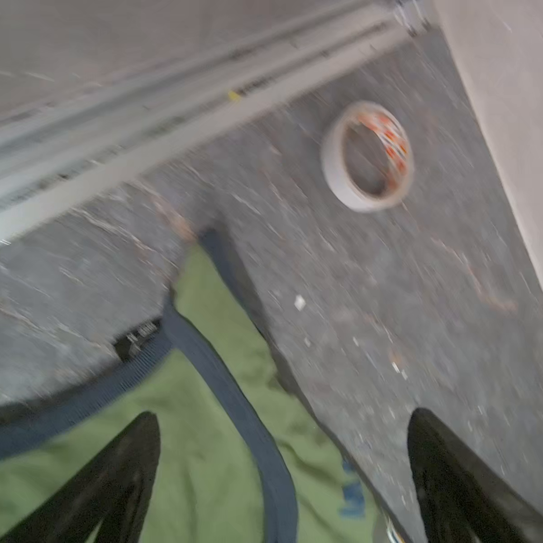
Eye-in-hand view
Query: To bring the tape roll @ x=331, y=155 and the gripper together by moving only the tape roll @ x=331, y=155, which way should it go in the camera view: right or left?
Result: Left
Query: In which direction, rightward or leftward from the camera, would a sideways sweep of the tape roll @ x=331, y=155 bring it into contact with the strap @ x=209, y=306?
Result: Leftward
